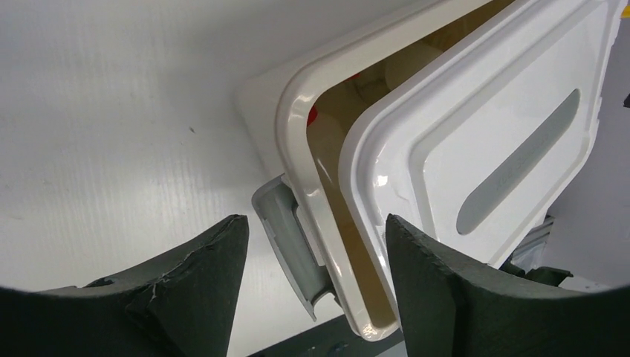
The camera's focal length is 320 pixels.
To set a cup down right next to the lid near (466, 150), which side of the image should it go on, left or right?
right
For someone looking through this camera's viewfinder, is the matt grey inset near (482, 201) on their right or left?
right
